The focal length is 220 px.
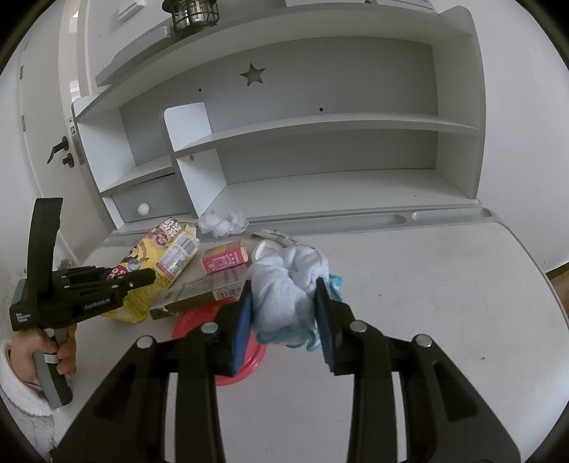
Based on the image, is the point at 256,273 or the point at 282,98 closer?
the point at 256,273

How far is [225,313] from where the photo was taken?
9.0 cm

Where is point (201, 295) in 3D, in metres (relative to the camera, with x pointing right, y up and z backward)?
(-0.067, -0.048, -0.162)

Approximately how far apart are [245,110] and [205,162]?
114 millimetres

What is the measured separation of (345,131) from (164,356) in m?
0.375

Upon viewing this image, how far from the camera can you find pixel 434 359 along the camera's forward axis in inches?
2.06

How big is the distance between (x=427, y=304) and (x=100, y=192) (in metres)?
0.520

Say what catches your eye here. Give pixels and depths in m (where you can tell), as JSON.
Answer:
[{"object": "teal cord", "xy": [336, 287]}, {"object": "flat red plastic lid", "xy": [251, 361], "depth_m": 0.127}]

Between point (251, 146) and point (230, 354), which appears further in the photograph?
point (251, 146)

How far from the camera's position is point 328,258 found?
0.205 m

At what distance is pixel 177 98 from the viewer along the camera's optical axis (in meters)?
0.312

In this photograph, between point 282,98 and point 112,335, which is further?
point 282,98

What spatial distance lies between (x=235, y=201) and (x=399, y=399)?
0.329 metres

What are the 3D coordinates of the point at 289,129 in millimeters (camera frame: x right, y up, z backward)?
(5, 122, -230)

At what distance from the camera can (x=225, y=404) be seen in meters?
0.107

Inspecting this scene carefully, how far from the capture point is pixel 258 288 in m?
0.110

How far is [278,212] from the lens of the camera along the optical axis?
0.286 meters

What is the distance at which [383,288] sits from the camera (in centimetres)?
16.4
